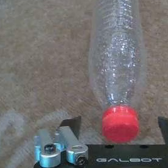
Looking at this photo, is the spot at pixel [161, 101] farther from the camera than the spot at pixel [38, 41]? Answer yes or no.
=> no
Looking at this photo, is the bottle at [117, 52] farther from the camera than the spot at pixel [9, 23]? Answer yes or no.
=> no
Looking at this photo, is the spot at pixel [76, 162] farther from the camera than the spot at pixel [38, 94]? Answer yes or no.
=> no
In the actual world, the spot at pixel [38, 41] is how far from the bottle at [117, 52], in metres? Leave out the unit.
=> 0.185
